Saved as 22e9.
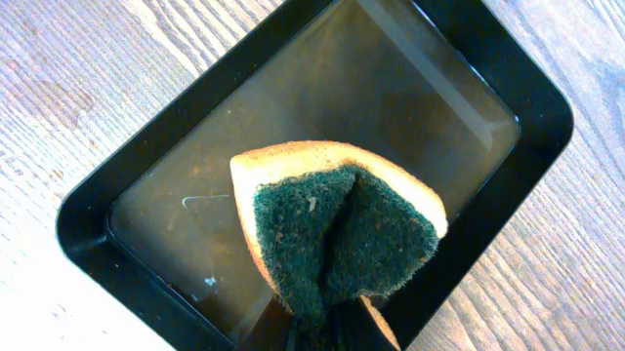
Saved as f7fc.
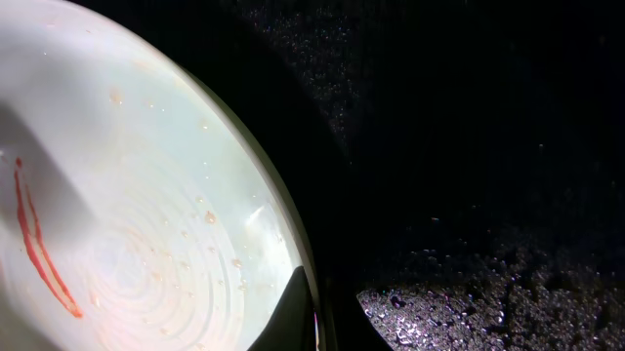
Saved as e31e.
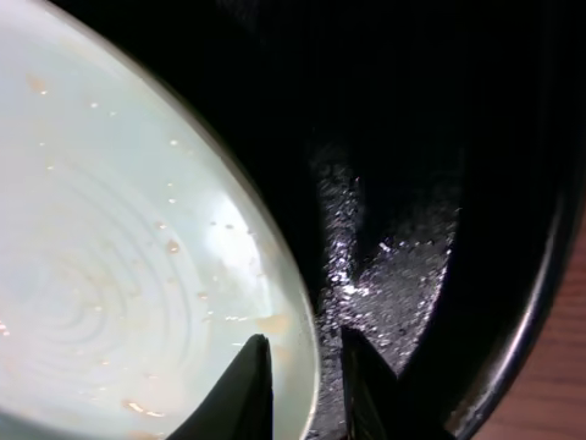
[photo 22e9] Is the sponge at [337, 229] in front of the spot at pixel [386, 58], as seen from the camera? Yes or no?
yes
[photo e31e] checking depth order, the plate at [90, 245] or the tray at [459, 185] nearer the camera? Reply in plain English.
the tray
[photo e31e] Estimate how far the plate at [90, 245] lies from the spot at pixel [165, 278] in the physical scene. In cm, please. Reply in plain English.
About 2.5 centimeters.
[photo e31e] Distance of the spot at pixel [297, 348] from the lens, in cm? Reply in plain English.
12.3 centimeters or so.
